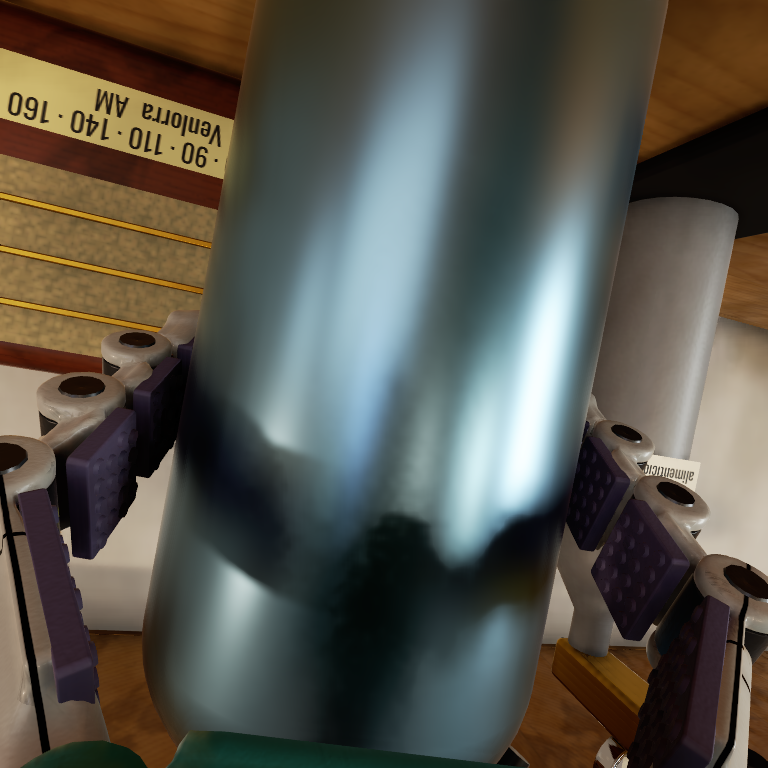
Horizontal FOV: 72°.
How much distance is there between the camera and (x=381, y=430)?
0.296 ft

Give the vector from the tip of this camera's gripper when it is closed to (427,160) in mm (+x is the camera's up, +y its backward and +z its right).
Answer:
(42, 60, 8)

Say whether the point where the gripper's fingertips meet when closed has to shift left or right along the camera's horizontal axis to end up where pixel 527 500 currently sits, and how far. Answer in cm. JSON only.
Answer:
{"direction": "right", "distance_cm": 2.8}

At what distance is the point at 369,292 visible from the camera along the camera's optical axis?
0.090 m

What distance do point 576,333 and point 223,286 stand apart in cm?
7.1

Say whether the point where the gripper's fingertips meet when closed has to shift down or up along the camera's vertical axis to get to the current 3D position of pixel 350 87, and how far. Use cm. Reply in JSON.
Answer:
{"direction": "up", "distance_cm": 5.6}

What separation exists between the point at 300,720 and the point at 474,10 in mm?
126

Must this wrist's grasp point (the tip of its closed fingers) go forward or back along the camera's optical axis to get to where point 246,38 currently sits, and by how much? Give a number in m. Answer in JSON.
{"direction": "forward", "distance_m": 0.131}

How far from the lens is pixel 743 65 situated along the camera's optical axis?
23.1cm

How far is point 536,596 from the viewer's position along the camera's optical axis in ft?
0.356

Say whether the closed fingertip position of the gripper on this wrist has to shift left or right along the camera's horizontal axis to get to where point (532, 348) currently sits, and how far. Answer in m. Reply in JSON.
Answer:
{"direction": "right", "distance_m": 0.028}

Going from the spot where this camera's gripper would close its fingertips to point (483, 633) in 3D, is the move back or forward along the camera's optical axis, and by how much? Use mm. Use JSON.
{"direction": "back", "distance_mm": 52}

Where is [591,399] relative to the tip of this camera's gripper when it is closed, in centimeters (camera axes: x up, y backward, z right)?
(-0.1, 0.0, 6.0)

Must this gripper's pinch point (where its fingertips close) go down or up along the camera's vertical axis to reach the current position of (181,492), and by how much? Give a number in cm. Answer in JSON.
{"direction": "down", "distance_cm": 1.9}

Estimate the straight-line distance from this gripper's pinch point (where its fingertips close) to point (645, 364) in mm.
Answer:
265

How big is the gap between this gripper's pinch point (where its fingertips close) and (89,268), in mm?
234

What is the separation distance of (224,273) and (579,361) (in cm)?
7.4

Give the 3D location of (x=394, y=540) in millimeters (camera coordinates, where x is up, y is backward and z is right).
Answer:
(-27, -91, 2)

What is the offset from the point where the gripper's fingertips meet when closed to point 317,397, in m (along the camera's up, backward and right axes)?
(0.001, 0.058, -0.011)

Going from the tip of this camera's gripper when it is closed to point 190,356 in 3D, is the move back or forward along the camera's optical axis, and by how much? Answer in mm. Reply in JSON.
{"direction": "back", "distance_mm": 22}
